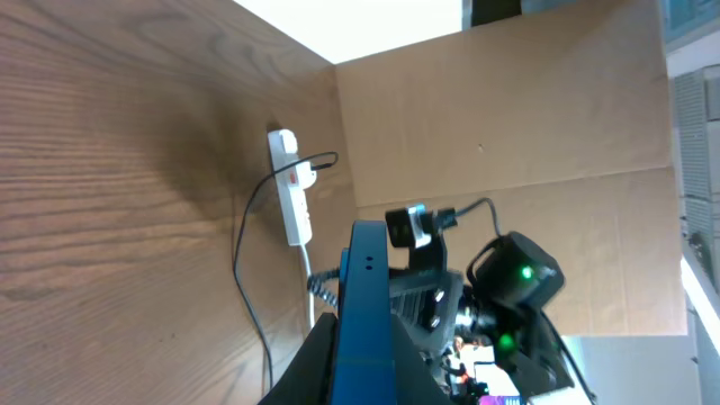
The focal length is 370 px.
The distance from the camera to the spot at pixel column 91, row 46 is 339 millimetres.
Looking through the camera, the spot at pixel column 244, row 161 is about 560 millimetres away.
The camera's distance to the spot at pixel column 143, row 63 comes out to 394 millimetres.
The distance of the spot at pixel column 91, row 46 from the spot at pixel column 81, row 271 is about 208 millimetres.
The actual distance between the spot at pixel column 678, row 86 and the spot at pixel column 143, row 63 is close to 3763 millimetres.
As the crow flies, the spot at pixel column 266, row 357 to the spot at pixel column 416, row 372 is 546 millimetres.
